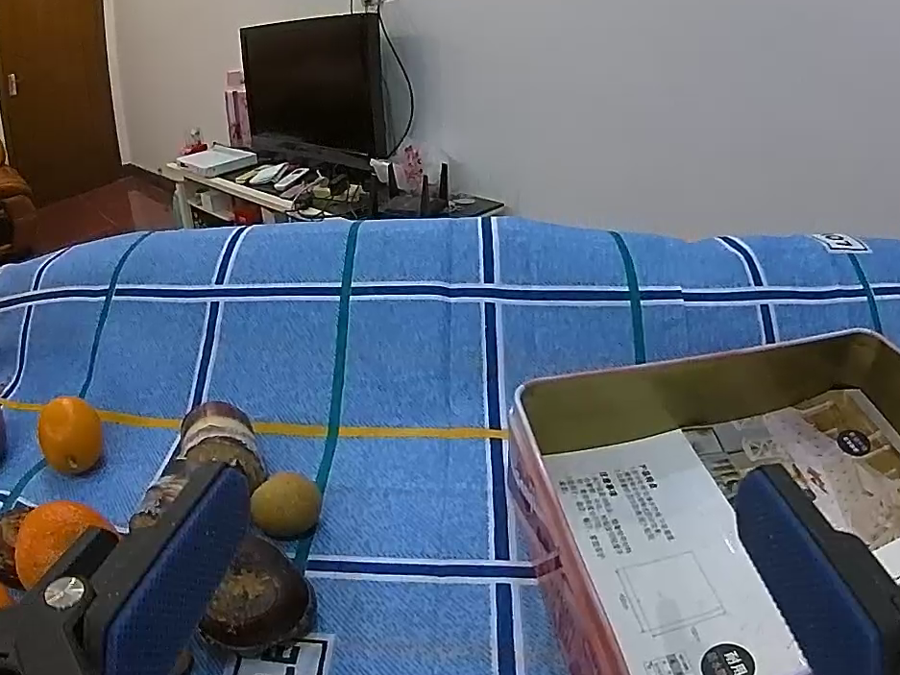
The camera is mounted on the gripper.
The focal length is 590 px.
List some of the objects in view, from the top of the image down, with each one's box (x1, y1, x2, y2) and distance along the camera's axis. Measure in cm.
- black television: [240, 13, 389, 159]; 177.4 cm
- orange fruit: [37, 397, 104, 475]; 22.9 cm
- dark brown vegetable: [177, 400, 267, 494]; 22.4 cm
- small brown round fruit: [250, 472, 322, 539]; 21.1 cm
- dark brown vegetable: [198, 535, 315, 655]; 16.5 cm

